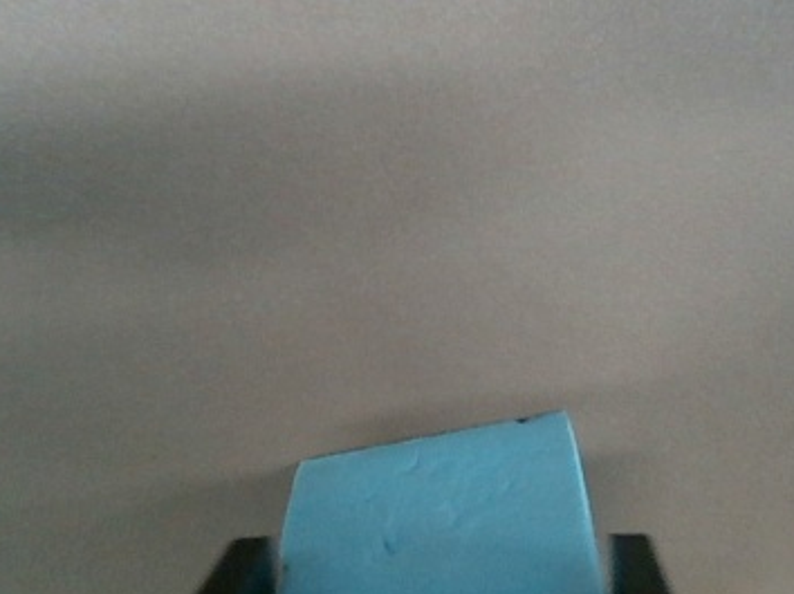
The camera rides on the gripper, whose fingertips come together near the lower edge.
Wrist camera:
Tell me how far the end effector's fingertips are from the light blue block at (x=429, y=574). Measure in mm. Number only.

18

